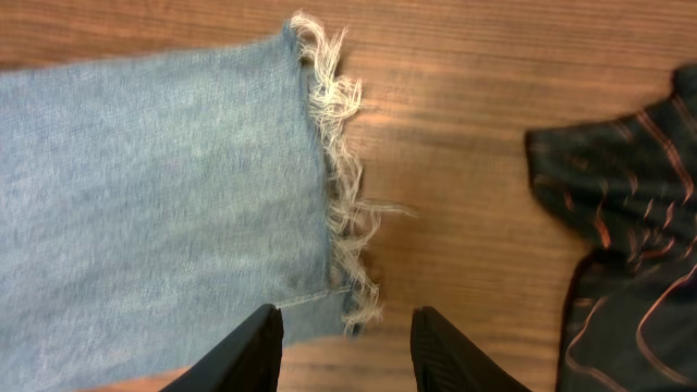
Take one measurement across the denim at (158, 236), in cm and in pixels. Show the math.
Physical span ≈ 14.9 cm
Edges: (130, 59), (180, 366)
Span in pixels = sqrt((180 - 130)^2 + (366 - 59)^2) = 311 px
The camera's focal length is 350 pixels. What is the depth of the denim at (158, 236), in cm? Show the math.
Distance from the camera = focal length * physical span / span in pixels = 350 * 14.9 / 311 = 16.8 cm
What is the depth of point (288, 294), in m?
0.16
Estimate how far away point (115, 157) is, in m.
0.17
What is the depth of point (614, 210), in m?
0.14
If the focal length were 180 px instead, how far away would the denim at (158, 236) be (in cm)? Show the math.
Distance from the camera = focal length * physical span / span in pixels = 180 * 14.9 / 311 = 8.6 cm
